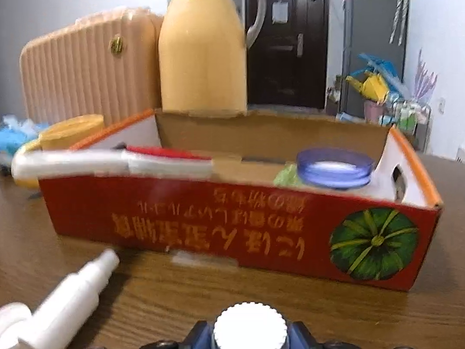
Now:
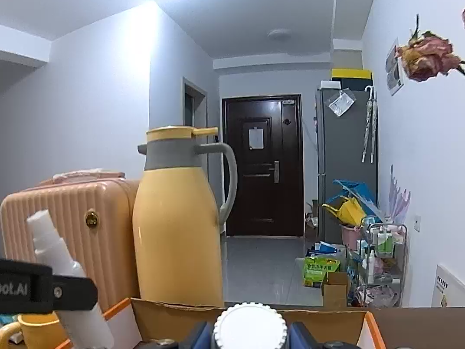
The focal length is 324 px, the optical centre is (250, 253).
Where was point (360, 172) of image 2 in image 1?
[387, 52]
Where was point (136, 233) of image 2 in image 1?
[162, 56]
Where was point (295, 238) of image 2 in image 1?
[316, 111]
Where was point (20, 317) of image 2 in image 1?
[39, 135]
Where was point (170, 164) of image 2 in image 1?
out of view
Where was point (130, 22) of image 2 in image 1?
out of view
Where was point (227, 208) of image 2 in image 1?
[253, 33]
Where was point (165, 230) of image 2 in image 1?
[191, 48]
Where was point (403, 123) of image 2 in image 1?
[435, 9]
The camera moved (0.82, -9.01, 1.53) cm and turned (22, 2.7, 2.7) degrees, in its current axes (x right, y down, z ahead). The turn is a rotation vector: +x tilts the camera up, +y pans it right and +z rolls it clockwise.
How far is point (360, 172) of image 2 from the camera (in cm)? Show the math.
In image 1: (387, 52)
Lens distortion: too large to triangulate
Estimated depth ≈ 279.5 cm
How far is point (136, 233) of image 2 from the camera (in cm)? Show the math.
In image 1: (162, 56)
Lens distortion: too large to triangulate
Estimated depth ≈ 47.7 cm
